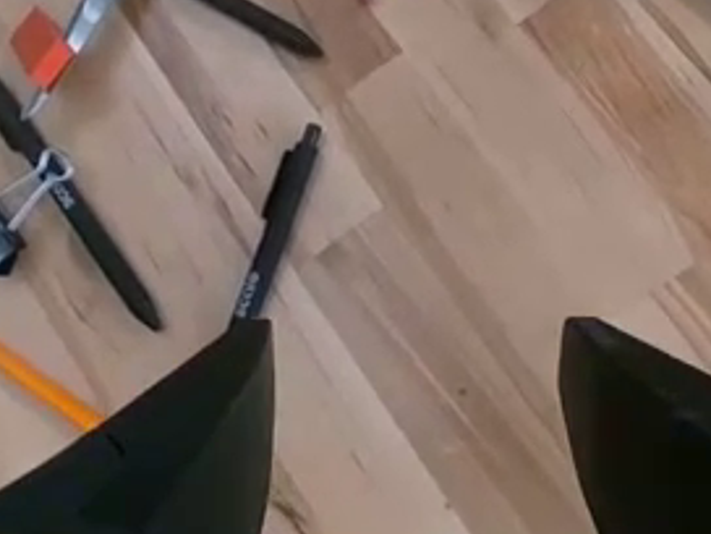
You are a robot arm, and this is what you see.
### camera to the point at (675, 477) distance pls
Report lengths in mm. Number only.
79

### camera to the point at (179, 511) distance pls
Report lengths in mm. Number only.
66

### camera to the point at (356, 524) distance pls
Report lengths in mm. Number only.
317

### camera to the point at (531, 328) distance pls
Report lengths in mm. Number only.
320

